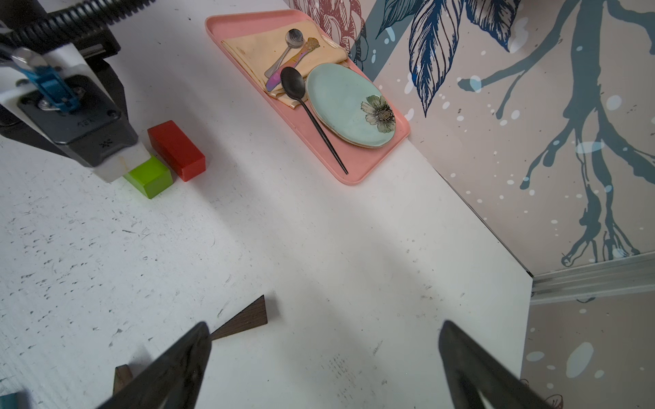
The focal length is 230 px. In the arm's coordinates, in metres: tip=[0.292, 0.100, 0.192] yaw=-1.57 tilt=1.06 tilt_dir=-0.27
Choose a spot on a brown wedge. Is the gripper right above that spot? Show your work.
Brown wedge: at (247, 317)
Where the gripper would land: (250, 341)
Offset right in the image ≈ -0.011 m
Offset up in the image ≈ 0.018 m
Image right, in the arm's axes = (cos(yaw), sin(yaw)) = (cos(-1.57), sin(-1.57)) = (0.001, -1.000)
Image up, in the arm's axes = (-sin(yaw), cos(yaw)) = (1.000, 0.001)
Move = offset right × image right + offset up × image up = -0.011 × (0.001, -1.000) + 0.018 × (1.000, 0.001) = (0.018, 0.011) m
New position = tip + move = (0.292, 0.100) + (0.018, 0.011) = (0.310, 0.111) m
Length of the move = √(0.018² + 0.011²) = 0.021 m
Lined up (within 0.02 m)? 0.021 ≥ 0.02, so no
